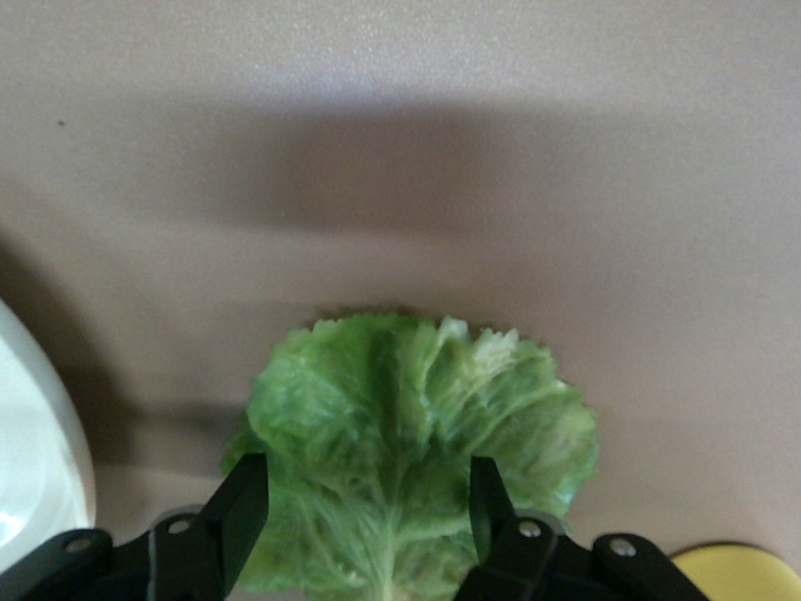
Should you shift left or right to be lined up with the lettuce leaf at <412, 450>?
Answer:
right
